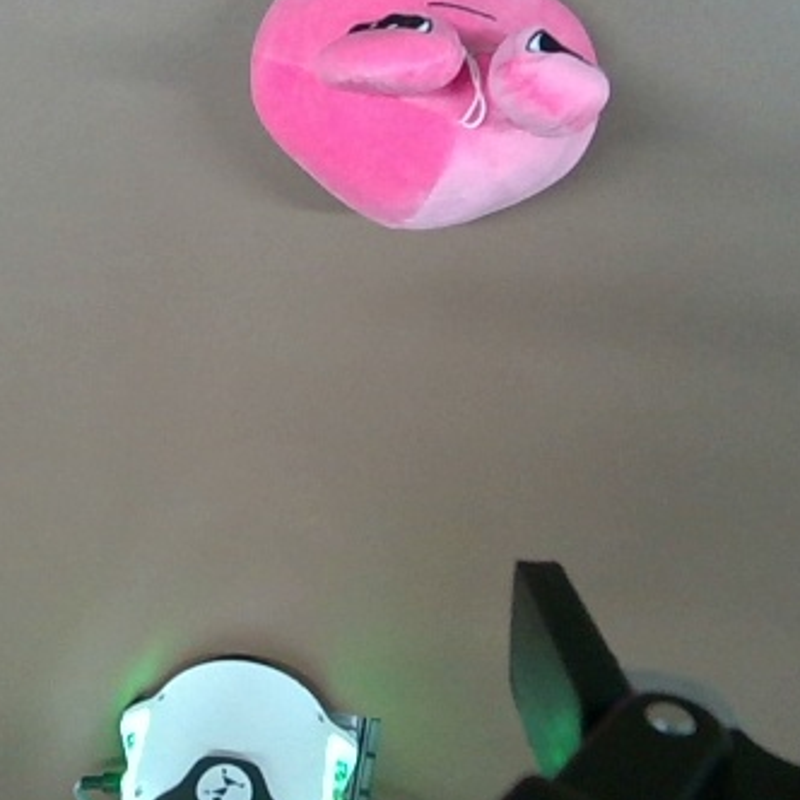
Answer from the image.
For pointing straight at the pink toy at (425, 75), is the needed shift up or down in the camera frame? Answer in JSON.
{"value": "up"}
Align with the pink toy at (425, 75): left or right? Answer in JSON.
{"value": "right"}
how far forward must the claw go to be level with the pink toy at (425, 75)
(in millimetres) Answer in JSON.
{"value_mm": 236}
